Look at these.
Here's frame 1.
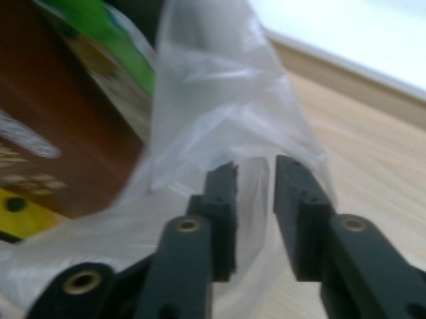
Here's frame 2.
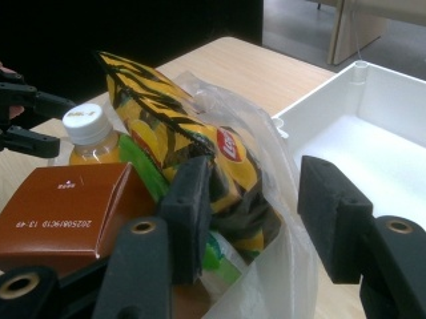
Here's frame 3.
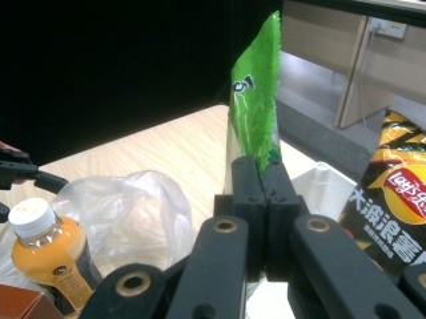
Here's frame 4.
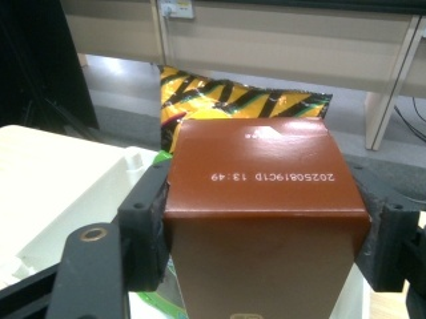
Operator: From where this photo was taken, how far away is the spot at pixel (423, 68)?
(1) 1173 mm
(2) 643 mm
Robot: 1
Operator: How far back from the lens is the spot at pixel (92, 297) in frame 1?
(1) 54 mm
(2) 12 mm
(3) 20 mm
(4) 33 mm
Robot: 1
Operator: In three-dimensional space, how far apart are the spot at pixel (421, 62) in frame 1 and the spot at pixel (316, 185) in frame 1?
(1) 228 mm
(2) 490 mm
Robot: 1
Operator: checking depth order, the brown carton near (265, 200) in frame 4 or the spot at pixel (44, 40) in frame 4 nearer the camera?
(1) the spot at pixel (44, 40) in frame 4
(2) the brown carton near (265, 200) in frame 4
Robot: 2
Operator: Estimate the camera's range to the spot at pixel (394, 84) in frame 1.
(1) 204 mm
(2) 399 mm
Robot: 1
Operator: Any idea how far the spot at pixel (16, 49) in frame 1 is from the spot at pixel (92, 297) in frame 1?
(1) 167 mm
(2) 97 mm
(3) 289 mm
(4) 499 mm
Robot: 2
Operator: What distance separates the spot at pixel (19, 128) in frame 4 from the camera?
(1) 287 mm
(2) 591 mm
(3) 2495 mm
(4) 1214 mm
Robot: 2
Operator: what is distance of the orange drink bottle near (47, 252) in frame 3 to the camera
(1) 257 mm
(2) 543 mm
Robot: 1
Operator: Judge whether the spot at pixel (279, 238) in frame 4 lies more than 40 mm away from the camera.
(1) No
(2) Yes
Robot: 2
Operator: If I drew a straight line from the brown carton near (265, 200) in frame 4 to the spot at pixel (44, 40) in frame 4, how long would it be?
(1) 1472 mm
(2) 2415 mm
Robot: 1
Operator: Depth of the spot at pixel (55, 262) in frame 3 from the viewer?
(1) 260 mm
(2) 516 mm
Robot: 1
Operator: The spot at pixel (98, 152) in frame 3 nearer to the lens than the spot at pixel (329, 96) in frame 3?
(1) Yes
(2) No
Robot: 1
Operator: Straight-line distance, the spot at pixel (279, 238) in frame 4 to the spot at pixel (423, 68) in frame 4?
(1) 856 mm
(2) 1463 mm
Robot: 2
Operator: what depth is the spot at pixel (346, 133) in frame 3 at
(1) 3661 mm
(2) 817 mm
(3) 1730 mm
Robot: 3
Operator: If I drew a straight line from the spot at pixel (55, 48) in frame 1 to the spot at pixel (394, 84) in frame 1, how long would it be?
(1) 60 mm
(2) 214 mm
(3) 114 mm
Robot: 2
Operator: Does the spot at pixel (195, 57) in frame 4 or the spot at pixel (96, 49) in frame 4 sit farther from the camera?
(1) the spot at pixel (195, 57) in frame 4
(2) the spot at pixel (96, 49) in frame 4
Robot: 2
